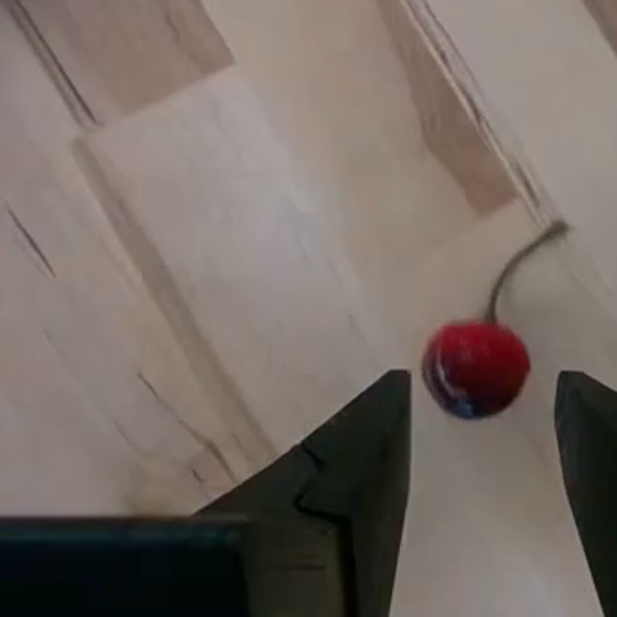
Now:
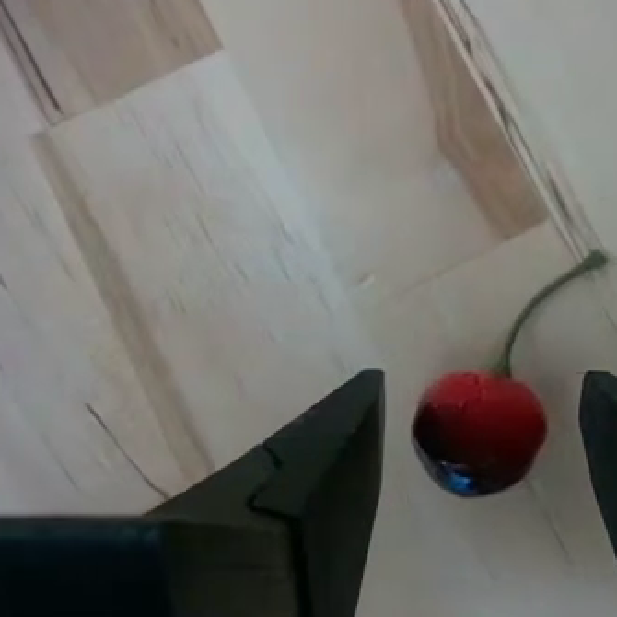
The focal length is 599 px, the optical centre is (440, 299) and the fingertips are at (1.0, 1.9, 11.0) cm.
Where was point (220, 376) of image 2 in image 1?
[253, 345]
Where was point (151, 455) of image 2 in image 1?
[197, 412]
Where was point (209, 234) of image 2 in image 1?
[235, 225]
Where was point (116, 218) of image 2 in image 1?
[152, 212]
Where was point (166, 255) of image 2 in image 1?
[199, 244]
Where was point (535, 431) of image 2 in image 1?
[520, 367]
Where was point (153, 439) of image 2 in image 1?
[198, 398]
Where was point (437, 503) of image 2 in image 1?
[444, 429]
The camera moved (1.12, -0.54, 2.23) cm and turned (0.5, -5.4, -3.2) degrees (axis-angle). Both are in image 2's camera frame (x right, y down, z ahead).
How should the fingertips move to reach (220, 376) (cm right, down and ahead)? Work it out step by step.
Match in image 1: (253, 345)
Lens distortion: small
Without the rotation = (253, 345) rotated by (-0.5, 5.4, 3.2) degrees = (311, 340)
Parallax in x = 311 - 220 = 91 px
Pixels from centre = 311 - 440 = -129 px
Depth = (focal length × move right - pixels from centre × move ahead) / parallax = (599 × 1.12 - (-129) × 2.23) / 91 = (670.88 - (-287.67)) / 91 = 958.55 / 91 = 10.5 cm
Right of the camera = (x - centre x) × depth / focal length = (220 - 440) × 10.5 / 599 = -3.9 cm
Down from the camera = (y - centre y) × depth / focal length = (376 - 299) × 10.5 / 599 = 1.3 cm
From the fingertips = (right, down, depth) - fingertips = (-3.9, 1.3, 10.5) - (1.0, 1.9, 11.0) = (-4.9, -0.6, -0.5) cm
Between the fingers? maybe
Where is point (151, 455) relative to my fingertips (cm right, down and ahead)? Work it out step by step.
Match in image 1: (197, 412)
Lens distortion: small
Without the rotation = (197, 412) rotated by (-0.5, 5.4, 3.2) degrees = (254, 402)
Parallax in x = 254 - 151 = 103 px
Pixels from centre = 254 - 440 = -186 px
Depth = (focal length × move right - pixels from centre × move ahead) / parallax = (599 × 1.12 - (-186) × 2.23) / 103 = (670.88 - (-414.78)) / 103 = 1085.66 / 103 = 10.5 cm
Right of the camera = (x - centre x) × depth / focal length = (151 - 440) × 10.5 / 599 = -5.1 cm
Down from the camera = (y - centre y) × depth / focal length = (455 - 299) × 10.5 / 599 = 2.7 cm
From the fingertips = (right, down, depth) - fingertips = (-5.1, 2.7, 10.5) - (1.0, 1.9, 11.0) = (-6.1, 0.8, -0.5) cm
Between the fingers? no
